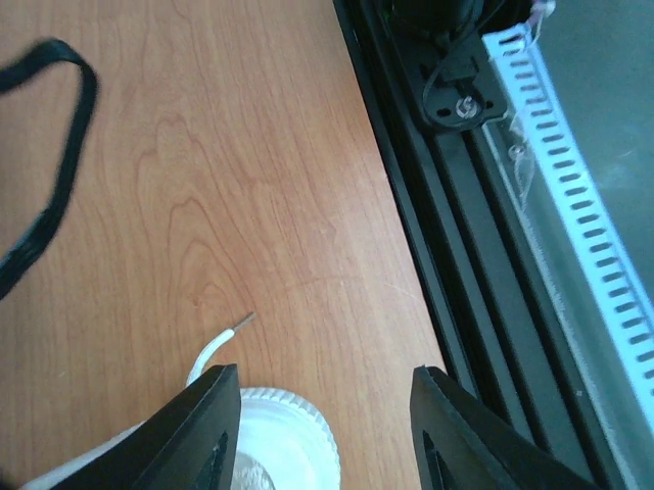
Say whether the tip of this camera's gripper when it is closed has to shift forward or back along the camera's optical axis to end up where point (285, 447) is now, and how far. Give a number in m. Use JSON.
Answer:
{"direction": "forward", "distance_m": 0.085}

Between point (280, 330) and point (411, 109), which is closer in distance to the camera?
point (280, 330)

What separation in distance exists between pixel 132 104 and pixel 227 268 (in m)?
0.133

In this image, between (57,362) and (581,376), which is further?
(581,376)

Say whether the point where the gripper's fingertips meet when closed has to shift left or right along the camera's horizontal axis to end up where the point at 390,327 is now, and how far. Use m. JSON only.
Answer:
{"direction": "right", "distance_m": 0.042}

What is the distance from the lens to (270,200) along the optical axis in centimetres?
26.4

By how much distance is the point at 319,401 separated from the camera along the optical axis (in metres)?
0.236

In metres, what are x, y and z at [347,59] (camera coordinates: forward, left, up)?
(0.300, -0.019, 0.141)

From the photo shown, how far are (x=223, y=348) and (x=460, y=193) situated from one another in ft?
0.625

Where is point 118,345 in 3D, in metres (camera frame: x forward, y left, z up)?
(0.231, 0.119, -0.057)

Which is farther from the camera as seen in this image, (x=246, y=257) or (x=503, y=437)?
(x=246, y=257)

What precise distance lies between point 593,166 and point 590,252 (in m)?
0.069

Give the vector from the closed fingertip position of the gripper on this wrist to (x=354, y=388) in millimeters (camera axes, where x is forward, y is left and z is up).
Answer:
(145, -18, -51)

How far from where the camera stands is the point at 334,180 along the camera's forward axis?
27.4 cm

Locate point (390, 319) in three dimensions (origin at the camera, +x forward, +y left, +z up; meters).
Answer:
(0.254, -0.043, -0.046)

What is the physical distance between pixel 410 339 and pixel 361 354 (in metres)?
0.033

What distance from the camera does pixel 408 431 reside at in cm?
23.7

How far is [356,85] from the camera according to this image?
0.295 metres

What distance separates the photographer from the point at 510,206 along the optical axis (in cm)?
28.3

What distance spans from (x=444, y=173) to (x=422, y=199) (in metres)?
0.025

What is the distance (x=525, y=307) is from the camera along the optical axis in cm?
26.6

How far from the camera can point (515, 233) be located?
0.278 meters

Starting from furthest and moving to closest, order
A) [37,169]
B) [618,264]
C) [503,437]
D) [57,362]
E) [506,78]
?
[506,78] > [618,264] > [37,169] > [57,362] > [503,437]

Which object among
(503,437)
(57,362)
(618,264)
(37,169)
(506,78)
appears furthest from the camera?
(506,78)

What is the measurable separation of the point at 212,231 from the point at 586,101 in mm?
304

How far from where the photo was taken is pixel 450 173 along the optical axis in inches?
11.23

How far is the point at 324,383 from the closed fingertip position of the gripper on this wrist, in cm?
15.1
